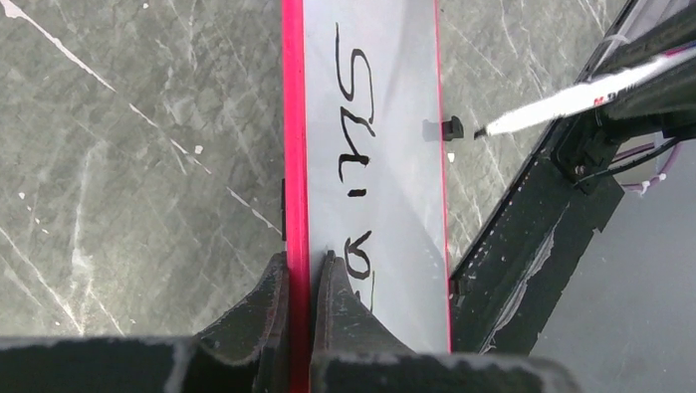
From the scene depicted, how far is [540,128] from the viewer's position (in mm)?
491

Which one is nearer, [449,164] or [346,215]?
[346,215]

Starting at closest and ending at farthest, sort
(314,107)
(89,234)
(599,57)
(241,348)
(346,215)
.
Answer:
(241,348) → (314,107) → (346,215) → (89,234) → (599,57)

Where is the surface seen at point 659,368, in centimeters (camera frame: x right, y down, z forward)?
(38.1, 21.1, 52.8)

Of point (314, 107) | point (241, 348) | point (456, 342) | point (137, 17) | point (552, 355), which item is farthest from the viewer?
point (552, 355)

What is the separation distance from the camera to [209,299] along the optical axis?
1.101ft

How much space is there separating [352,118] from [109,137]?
233 mm

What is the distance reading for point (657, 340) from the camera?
53.1 centimetres

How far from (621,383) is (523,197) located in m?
0.256

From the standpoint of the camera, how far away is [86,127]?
314 millimetres

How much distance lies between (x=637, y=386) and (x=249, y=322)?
59.5 centimetres

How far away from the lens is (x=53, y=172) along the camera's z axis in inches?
11.89

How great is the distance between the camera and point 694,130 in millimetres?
422

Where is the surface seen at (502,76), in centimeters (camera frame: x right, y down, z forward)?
(16.7, -13.0, 47.8)

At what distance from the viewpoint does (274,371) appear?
0.134 ft

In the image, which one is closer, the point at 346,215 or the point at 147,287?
the point at 346,215

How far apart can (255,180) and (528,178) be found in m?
0.296

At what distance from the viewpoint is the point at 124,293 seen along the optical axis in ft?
1.025

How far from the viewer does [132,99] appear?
328mm

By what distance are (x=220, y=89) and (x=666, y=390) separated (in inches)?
24.40

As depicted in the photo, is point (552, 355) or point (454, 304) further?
point (552, 355)

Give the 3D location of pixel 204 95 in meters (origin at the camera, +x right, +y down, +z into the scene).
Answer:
(-0.118, -0.083, 0.351)

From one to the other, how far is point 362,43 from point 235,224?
0.204 meters
